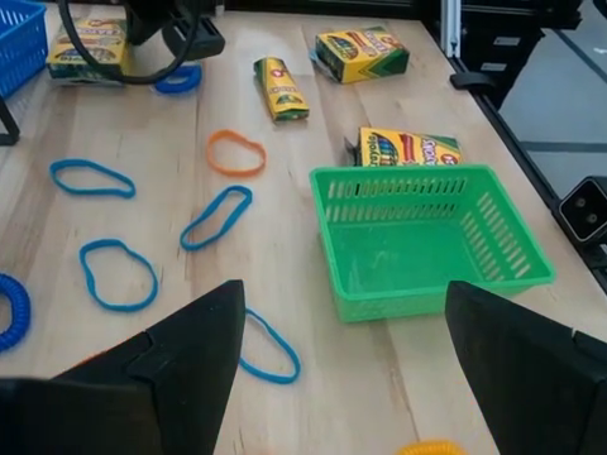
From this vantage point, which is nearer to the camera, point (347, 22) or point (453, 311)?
point (453, 311)

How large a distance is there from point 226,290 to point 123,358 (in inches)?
1.37

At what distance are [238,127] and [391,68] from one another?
0.222 meters

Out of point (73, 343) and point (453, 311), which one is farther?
point (73, 343)

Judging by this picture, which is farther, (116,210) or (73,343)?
(116,210)

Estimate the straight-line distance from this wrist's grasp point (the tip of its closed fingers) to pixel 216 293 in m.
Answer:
0.035

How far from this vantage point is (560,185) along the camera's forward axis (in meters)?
1.708

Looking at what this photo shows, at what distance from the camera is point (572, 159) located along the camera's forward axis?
1.826 meters

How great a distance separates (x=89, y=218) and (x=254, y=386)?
0.191 metres

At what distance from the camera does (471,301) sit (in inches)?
3.62

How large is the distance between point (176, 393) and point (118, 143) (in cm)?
37.1

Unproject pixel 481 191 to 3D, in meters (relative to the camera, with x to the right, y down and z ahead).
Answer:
(0.147, -0.030, 0.335)

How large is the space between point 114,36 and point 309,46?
0.236 meters

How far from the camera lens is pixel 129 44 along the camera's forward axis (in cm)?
45.4

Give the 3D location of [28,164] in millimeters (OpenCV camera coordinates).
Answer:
(-240, -55, 360)

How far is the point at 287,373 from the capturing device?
0.266 metres

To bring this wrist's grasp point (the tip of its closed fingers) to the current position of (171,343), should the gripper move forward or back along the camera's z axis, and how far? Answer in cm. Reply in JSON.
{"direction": "back", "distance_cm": 3.8}

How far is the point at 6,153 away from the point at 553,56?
2936mm

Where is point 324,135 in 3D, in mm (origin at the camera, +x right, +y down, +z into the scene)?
(22, -95, 427)

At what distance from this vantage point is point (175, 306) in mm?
288

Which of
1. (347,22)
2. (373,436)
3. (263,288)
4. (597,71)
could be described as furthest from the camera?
(597,71)

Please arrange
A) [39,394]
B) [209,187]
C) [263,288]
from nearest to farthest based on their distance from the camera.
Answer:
[39,394], [263,288], [209,187]

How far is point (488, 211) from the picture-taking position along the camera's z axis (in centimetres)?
32.6

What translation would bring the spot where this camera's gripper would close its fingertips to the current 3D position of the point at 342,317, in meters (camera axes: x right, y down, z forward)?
(0.015, 0.043, 0.174)

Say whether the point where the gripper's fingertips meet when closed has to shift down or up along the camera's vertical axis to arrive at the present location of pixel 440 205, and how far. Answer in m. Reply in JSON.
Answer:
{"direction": "up", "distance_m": 0.039}

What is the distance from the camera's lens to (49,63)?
1.352 feet

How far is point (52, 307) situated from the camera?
27.9 cm
